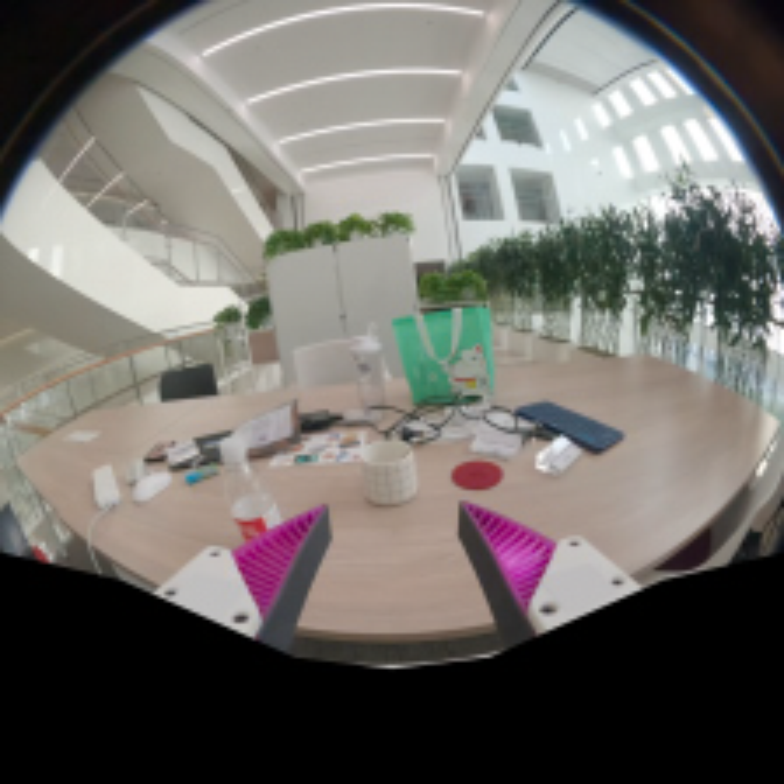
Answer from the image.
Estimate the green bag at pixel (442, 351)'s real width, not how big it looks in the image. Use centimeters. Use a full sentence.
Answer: Edge to edge, the green bag at pixel (442, 351) spans 23.9 cm.
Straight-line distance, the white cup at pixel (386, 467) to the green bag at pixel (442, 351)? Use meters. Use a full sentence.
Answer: distance from the white cup at pixel (386, 467) to the green bag at pixel (442, 351) is roughly 0.450 m
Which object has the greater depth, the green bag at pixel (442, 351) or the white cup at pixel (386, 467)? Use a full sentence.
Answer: Comparing the green bag at pixel (442, 351) with the white cup at pixel (386, 467), the object at greater depth is the green bag.
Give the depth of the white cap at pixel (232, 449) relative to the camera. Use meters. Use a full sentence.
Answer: The estimated depth of the white cap at pixel (232, 449) from the camera is 0.327 m.
